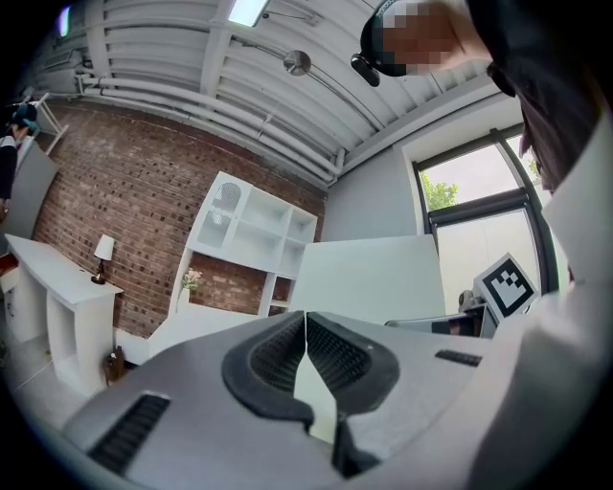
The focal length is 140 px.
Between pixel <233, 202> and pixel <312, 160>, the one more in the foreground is pixel <233, 202>.
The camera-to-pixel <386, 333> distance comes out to 0.07 m.
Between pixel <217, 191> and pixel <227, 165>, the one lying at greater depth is pixel <227, 165>.
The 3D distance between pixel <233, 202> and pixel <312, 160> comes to 1.15 m.
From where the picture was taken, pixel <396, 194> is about 1.21 m away.
